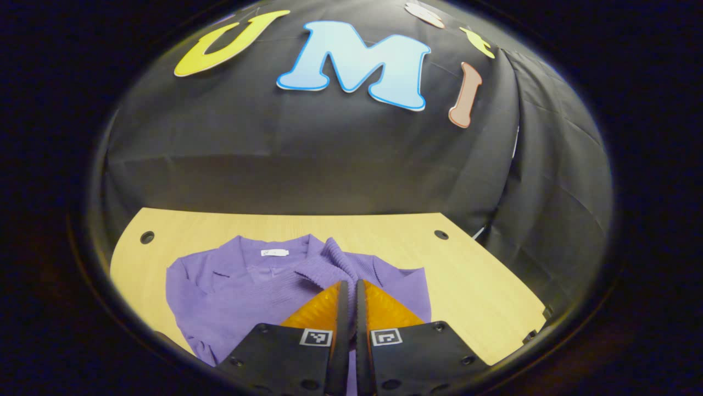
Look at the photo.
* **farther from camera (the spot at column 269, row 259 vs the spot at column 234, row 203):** The spot at column 234, row 203.
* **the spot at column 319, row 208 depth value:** 19.6 inches.
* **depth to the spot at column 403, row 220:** 22.6 inches.
